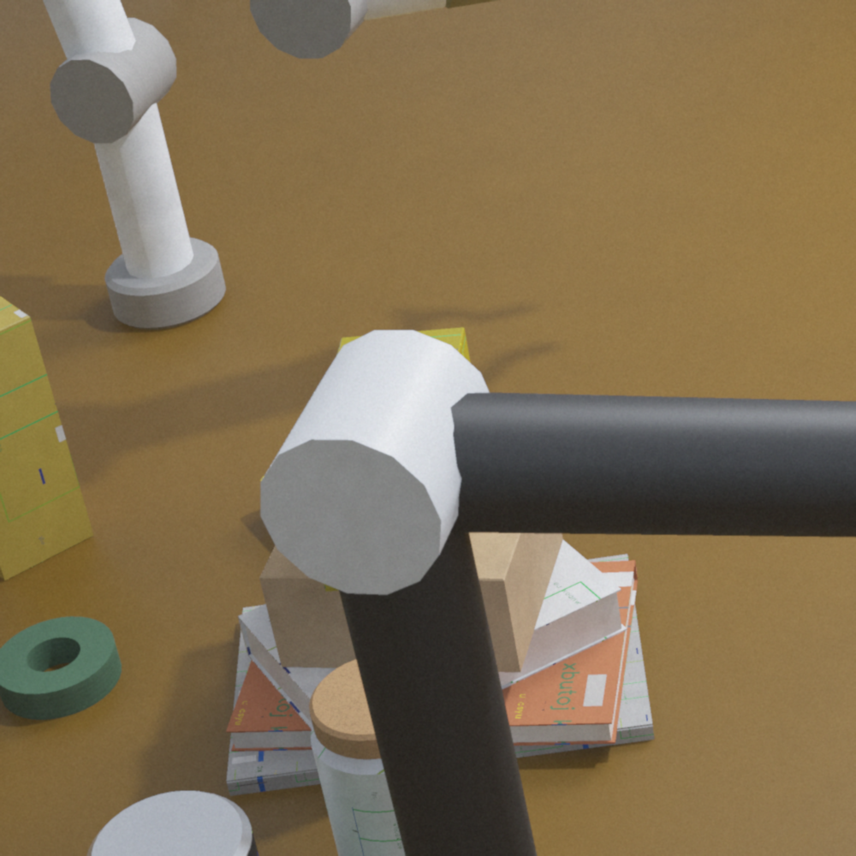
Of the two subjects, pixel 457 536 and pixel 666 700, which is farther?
pixel 666 700

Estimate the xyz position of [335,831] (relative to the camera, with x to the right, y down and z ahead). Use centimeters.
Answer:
(-4.4, 19.2, 110.0)

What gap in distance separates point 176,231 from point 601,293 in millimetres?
312

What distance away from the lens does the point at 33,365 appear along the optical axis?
1399mm

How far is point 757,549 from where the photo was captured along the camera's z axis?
1342mm

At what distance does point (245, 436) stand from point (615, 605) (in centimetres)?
38.0

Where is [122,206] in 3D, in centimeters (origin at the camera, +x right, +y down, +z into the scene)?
(-21.9, -15.9, 165.7)

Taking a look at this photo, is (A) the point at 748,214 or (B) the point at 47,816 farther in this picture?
(A) the point at 748,214

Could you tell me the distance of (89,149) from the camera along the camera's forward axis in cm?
199.1

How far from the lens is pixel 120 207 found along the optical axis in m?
1.66

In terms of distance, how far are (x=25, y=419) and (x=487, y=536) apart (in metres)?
0.35

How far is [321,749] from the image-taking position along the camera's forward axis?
1073 mm

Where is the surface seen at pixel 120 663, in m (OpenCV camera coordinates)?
(-0.179, 0.137, 1.343)

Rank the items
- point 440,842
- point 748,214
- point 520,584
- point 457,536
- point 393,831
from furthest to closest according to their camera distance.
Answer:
point 748,214 > point 520,584 > point 393,831 > point 440,842 > point 457,536

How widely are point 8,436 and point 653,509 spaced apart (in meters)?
0.77

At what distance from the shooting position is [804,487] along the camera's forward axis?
2.335 ft

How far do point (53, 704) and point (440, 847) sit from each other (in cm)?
58.8

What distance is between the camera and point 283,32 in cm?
135.9

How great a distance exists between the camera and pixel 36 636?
53.26 inches

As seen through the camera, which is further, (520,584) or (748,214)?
(748,214)

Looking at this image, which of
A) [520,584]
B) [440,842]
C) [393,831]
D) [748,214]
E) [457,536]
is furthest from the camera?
[748,214]

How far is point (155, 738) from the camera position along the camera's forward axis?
1.28 metres

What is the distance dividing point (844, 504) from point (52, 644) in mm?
731
